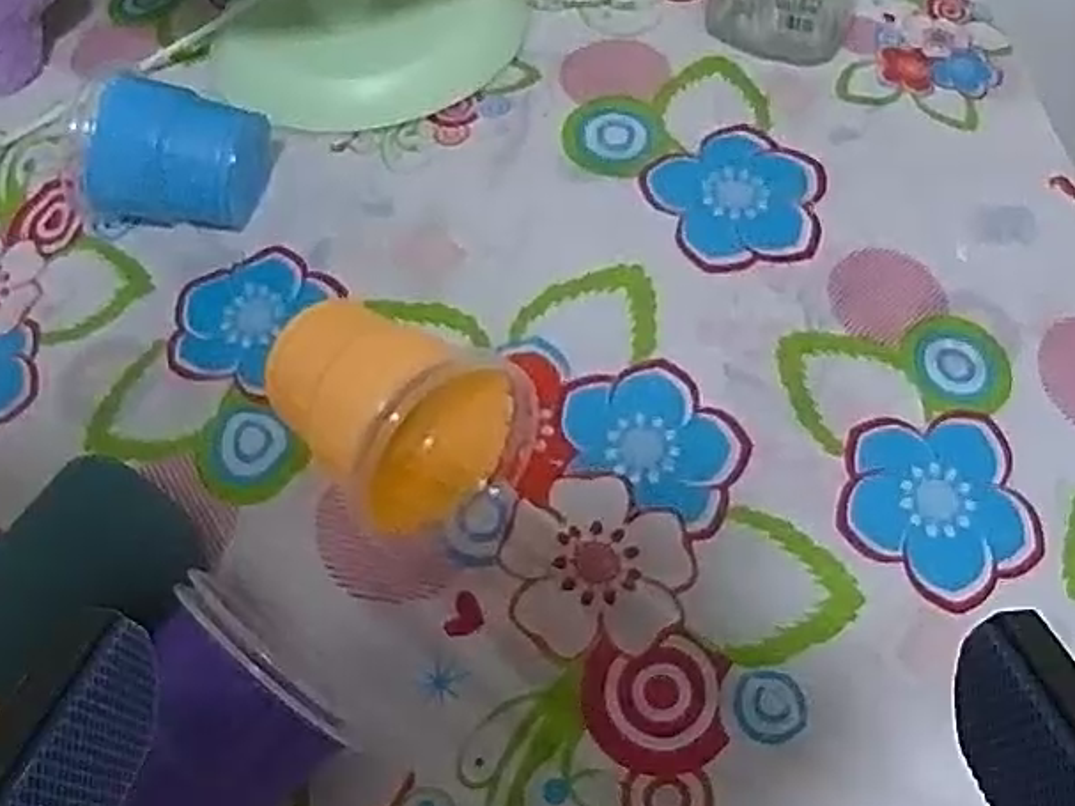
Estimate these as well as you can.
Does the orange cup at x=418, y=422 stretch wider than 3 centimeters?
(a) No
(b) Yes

(b) Yes

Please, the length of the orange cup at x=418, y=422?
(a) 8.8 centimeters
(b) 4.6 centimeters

(a) 8.8 centimeters

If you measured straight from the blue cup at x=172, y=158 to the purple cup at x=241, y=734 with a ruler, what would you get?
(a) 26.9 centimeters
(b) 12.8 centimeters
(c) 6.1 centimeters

(a) 26.9 centimeters

